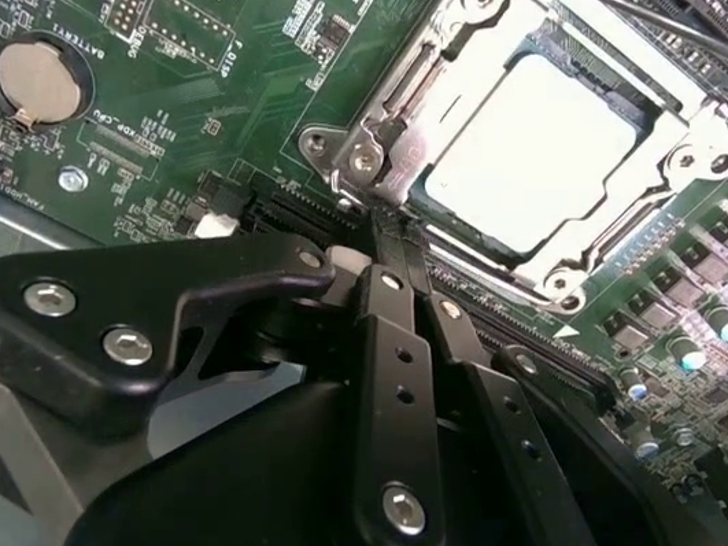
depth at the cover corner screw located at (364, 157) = 14.2 cm
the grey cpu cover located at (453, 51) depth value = 12.7 cm
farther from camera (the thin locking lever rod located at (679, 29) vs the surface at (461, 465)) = the thin locking lever rod located at (679, 29)
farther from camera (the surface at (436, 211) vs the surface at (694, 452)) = the surface at (694, 452)
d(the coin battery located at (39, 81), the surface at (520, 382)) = 13.2 cm
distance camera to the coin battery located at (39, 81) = 12.9 cm
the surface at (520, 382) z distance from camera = 11.3 cm
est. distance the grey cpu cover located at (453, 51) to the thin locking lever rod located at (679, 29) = 5.4 cm
